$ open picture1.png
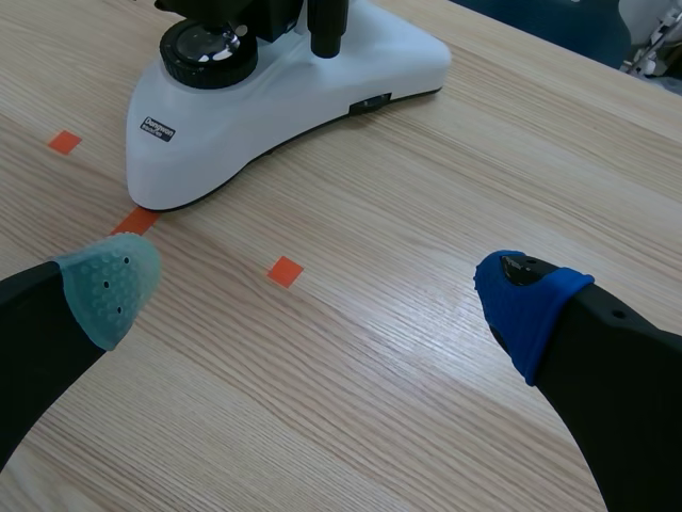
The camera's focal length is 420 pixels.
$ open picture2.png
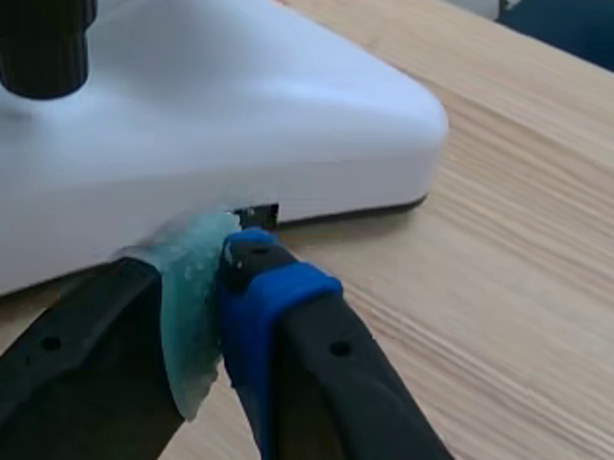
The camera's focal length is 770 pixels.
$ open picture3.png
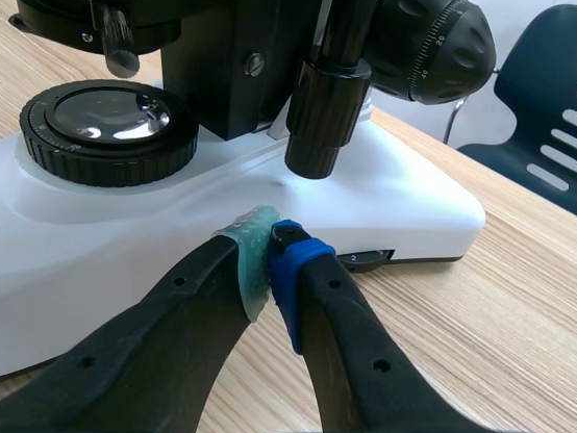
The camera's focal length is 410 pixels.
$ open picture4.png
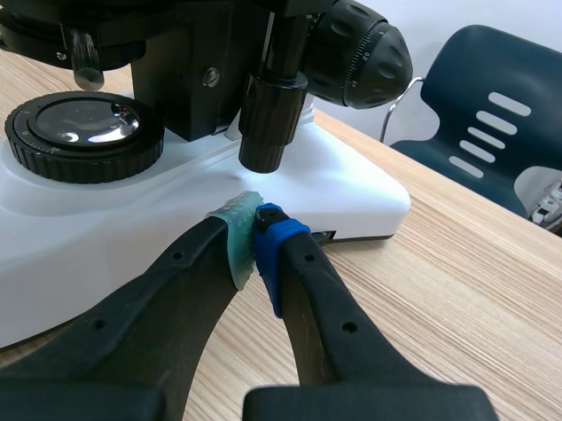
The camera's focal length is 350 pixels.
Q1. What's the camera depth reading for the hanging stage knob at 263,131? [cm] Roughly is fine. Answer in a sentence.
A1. From the viewpoint of this photo, the hanging stage knob at 263,131 is 15 cm away.

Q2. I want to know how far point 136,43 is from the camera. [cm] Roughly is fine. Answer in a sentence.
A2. Measured from the camera, point 136,43 is 13 cm away.

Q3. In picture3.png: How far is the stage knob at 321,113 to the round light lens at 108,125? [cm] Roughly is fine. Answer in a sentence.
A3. The Euclidean distance from the stage knob at 321,113 to the round light lens at 108,125 measures 8 cm.

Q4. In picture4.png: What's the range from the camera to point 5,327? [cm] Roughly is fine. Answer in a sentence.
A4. The range from the camera to point 5,327 is 14 cm.

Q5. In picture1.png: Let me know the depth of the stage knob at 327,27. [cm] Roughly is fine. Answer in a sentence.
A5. The range from the camera to the stage knob at 327,27 is 27 cm.

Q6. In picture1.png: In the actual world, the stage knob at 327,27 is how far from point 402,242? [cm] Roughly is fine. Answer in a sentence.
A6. The distance of the stage knob at 327,27 from point 402,242 is about 16 cm.

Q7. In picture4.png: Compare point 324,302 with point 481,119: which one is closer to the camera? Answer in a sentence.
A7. From the camera's viewpoint, the closer of point 324,302 and point 481,119 is point 324,302.

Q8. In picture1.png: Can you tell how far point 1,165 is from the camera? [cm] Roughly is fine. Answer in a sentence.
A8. Point 1,165 appears at a camera distance of 32 cm.

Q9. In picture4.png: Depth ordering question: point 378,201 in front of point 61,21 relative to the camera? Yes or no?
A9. No.

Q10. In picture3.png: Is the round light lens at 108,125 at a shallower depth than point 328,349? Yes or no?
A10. No.

